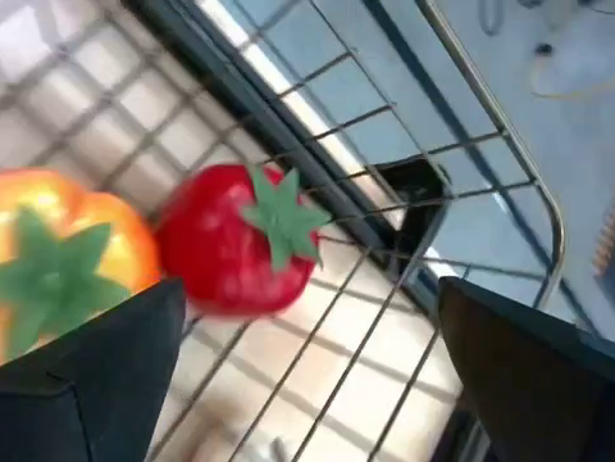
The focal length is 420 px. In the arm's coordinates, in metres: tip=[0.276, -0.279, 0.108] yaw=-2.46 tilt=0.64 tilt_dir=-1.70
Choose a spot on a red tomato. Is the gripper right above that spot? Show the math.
Red tomato: pixel (240, 244)
Spot straight below the gripper: (235, 286)
Error right in the image ~ 0.002 m
Error up in the image ~ 0.017 m
Image right, in the arm's axes = (cos(yaw), sin(yaw)) = (cos(-2.46), sin(-2.46)) = (-0.777, -0.630)
Image up, in the arm's axes = (-sin(yaw), cos(yaw)) = (0.630, -0.777)
Move = error right * image right + error up * image up = 0.002 * (-0.777, -0.630) + 0.017 * (0.630, -0.777) = (0.009, -0.014) m
New position = tip + move = (0.276, -0.279) + (0.009, -0.014) = (0.285, -0.293) m
Distance to move = sqrt(0.009**2 + (-0.014)**2) = 0.017 m
Lined up (within 0.02 m)? 0.017 < 0.02, so yes
